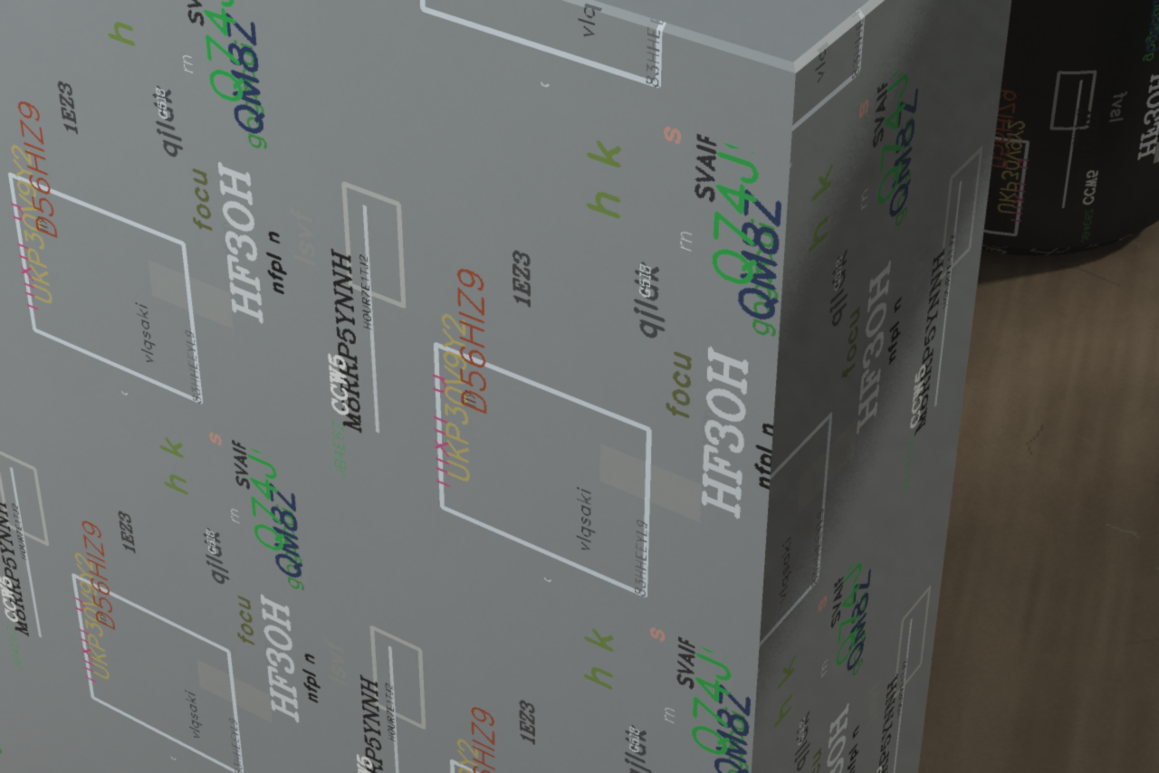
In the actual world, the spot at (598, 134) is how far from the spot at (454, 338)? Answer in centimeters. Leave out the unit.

4.5

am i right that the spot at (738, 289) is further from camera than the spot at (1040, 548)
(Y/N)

N.

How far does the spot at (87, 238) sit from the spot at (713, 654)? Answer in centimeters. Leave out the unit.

11.3

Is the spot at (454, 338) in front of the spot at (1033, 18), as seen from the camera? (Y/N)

Y.

